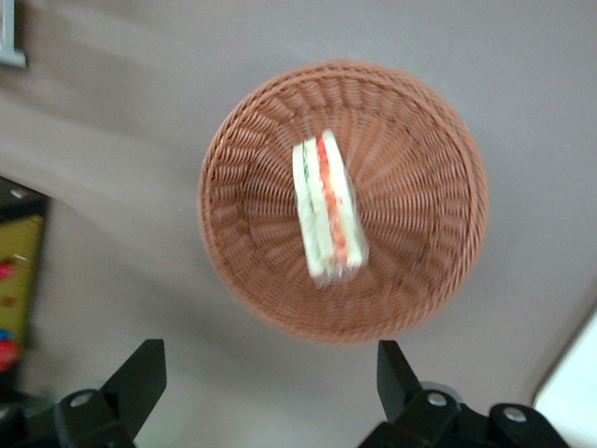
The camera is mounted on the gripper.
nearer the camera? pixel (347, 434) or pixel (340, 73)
Pixel (340, 73)

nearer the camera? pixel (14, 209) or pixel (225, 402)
Pixel (14, 209)

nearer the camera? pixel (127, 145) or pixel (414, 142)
Pixel (414, 142)

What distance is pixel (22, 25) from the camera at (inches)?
16.6 inches

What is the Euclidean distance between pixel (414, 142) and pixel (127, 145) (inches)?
13.3 inches

